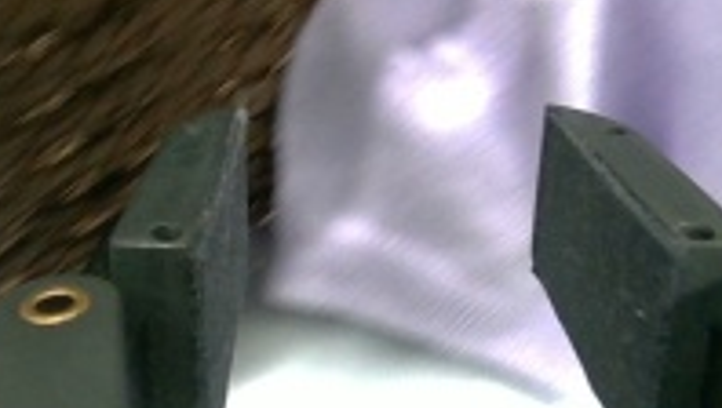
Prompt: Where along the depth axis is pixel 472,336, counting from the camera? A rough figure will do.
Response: approx. 7 inches

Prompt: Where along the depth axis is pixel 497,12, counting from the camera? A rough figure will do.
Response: approx. 6 inches

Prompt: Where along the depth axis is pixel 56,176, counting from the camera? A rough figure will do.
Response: approx. 5 inches

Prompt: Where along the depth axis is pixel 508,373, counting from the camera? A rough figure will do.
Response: approx. 7 inches

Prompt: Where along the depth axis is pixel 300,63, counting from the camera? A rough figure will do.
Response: approx. 6 inches

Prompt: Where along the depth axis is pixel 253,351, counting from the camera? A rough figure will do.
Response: approx. 7 inches

